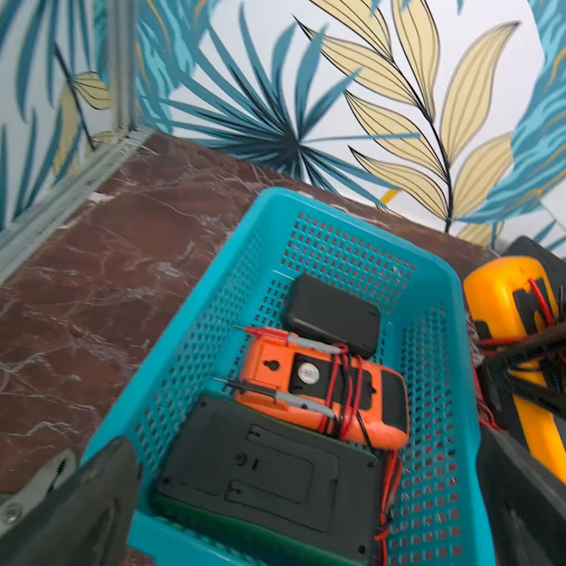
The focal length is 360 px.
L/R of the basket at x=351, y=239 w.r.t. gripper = right
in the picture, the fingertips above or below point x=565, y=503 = above
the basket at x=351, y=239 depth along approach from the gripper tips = 0.344 meters
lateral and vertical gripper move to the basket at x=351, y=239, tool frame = 0.055 meters to the right and 0.108 meters down
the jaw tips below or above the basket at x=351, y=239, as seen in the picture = below
